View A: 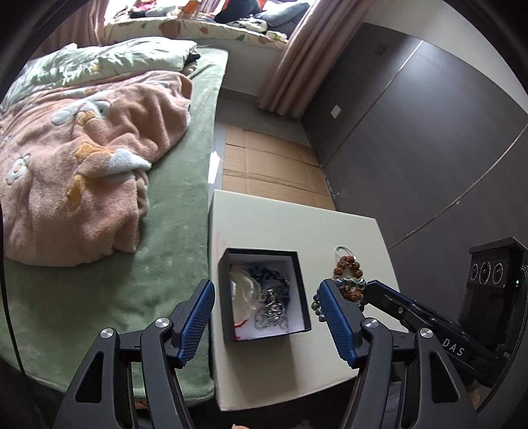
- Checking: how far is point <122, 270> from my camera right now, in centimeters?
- 22.4 cm.
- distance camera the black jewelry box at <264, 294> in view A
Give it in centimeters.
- 28.1 cm.
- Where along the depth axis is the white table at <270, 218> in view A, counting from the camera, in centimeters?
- 37.5 cm.
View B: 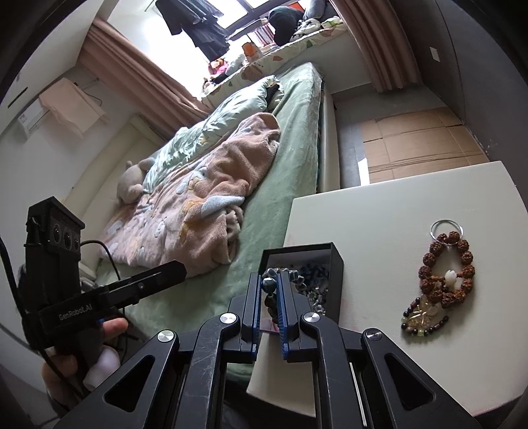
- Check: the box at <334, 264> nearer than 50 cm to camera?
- Yes.
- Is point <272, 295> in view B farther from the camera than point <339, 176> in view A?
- No.
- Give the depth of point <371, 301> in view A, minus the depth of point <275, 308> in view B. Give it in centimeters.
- 3.3 cm.
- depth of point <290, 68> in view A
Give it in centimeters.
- 112.8 cm.
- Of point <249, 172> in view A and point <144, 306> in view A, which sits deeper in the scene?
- Point <249, 172> in view A.
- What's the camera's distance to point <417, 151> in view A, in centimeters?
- 66.0 cm.
